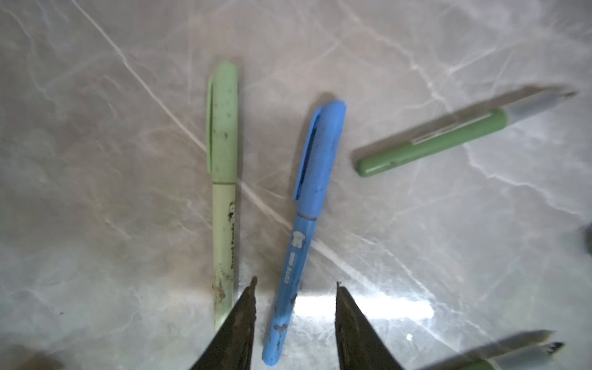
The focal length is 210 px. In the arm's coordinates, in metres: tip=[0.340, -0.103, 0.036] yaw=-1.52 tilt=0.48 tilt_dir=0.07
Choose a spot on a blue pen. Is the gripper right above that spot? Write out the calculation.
Blue pen: at (302, 230)
Spot straight below the gripper: (293, 284)
Gap right in the picture ≈ 0.004 m
Gap up in the picture ≈ 0.027 m
Picture right, in the arm's axes = (cos(yaw), sin(yaw)) = (cos(-1.52), sin(-1.52)) = (0.051, -0.999)
Picture up, in the arm's axes = (-sin(yaw), cos(yaw)) = (0.999, 0.051)
Move = gap right × picture right + gap up × picture up = 0.004 × (0.051, -0.999) + 0.027 × (0.999, 0.051) = (0.027, -0.003) m
New position = tip + move = (0.340, -0.103) + (0.027, -0.003) = (0.367, -0.106) m
Distance to move = √(0.027² + (-0.003)²) = 0.027 m
Lined up (within 0.02 m)? 0.027 ≥ 0.02, so no
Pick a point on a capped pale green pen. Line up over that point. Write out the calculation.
Capped pale green pen: at (224, 192)
Spot straight below the gripper: (293, 284)
Gap right in the picture ≈ -0.036 m
Gap up in the picture ≈ 0.046 m
Picture right, in the arm's axes = (cos(yaw), sin(yaw)) = (cos(-1.52), sin(-1.52)) = (0.051, -0.999)
Picture up, in the arm's axes = (-sin(yaw), cos(yaw)) = (0.999, 0.051)
Move = gap right × picture right + gap up × picture up = -0.036 × (0.051, -0.999) + 0.046 × (0.999, 0.051) = (0.044, 0.038) m
New position = tip + move = (0.340, -0.103) + (0.044, 0.038) = (0.384, -0.065) m
Distance to move = √(0.044² + 0.038²) = 0.058 m
Already lined up (within 0.02 m)? 0.058 ≥ 0.02, so no
